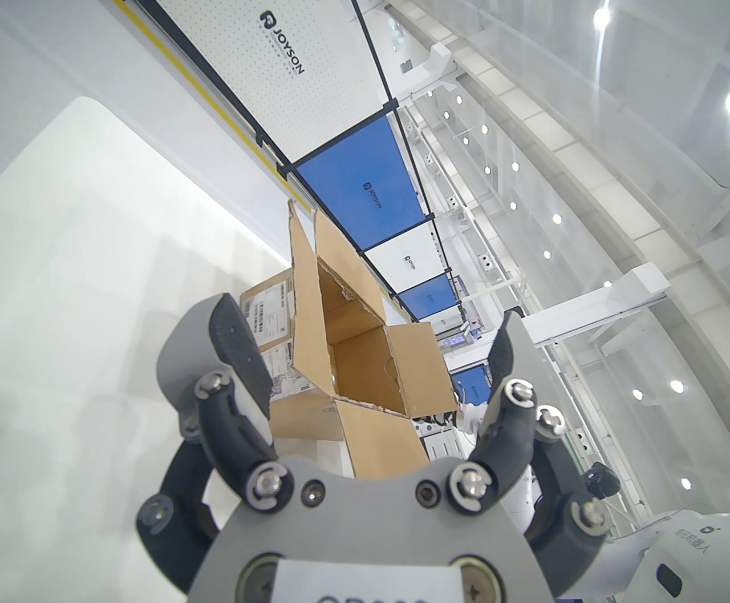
> I'd like the distance from the camera to the box at column 365, row 354.
(A) 67 centimeters
(B) 37 centimeters
(A) 67 centimeters
> Which is the far one, the spot at pixel column 306, row 208 or the spot at pixel column 577, row 217?
(A) the spot at pixel column 306, row 208
(B) the spot at pixel column 577, row 217
(B) the spot at pixel column 577, row 217
> what is distance between the box at column 365, row 354 and the spot at pixel column 406, row 73
(A) 739 centimeters
(B) 436 centimeters
(C) 1253 centimeters
(A) 739 centimeters
> The spot at pixel column 406, row 73 and the spot at pixel column 649, row 168: which one is nearer to the camera?
(A) the spot at pixel column 649, row 168
(B) the spot at pixel column 406, row 73
(A) the spot at pixel column 649, row 168
> i need the depth for the spot at pixel column 173, row 230
(A) 60 centimeters
(B) 40 centimeters
(C) 27 centimeters
(B) 40 centimeters
> the depth at the spot at pixel column 166, row 426?
(A) 15 centimeters
(B) 7 centimeters
(C) 30 centimeters
(C) 30 centimeters
> Estimate the camera's range to the spot at pixel column 140, row 432.
(A) 27 centimeters
(B) 6 centimeters
(C) 13 centimeters
(A) 27 centimeters
> Based on this photo, what's the distance between the spot at pixel column 577, row 217 and the spot at pixel column 173, row 230?
(A) 311 centimeters
(B) 2539 centimeters
(C) 626 centimeters
(D) 1261 centimeters
(C) 626 centimeters
